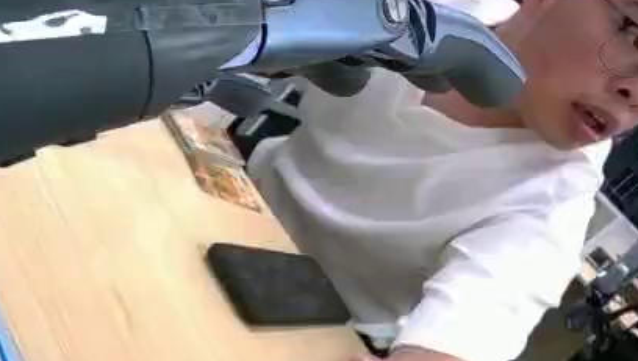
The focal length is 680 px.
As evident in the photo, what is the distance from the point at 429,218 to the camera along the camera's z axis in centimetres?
67.2

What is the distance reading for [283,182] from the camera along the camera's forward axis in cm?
76.3

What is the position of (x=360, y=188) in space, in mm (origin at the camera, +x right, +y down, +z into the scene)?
(44, 9, 707)

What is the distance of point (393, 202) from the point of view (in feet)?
2.26

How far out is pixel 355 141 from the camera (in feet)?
2.34

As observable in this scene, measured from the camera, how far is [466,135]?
65.4 centimetres

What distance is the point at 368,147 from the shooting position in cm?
70.5

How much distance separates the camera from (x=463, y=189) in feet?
2.16

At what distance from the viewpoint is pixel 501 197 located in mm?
643

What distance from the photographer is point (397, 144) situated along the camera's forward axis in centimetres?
68.8
